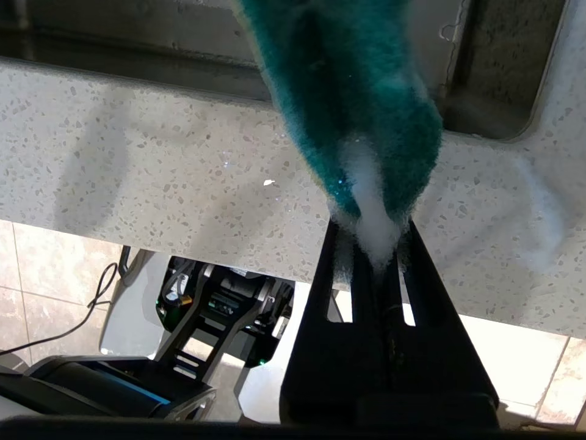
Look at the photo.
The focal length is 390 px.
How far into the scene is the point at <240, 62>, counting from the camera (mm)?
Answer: 426 millimetres.
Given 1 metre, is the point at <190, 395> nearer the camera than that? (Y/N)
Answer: Y.
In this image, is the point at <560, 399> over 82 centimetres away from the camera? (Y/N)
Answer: Y.
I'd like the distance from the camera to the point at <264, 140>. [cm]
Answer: 22.4 centimetres.
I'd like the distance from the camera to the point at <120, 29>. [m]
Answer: 0.446 metres.
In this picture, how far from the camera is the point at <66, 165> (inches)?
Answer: 10.1 inches.
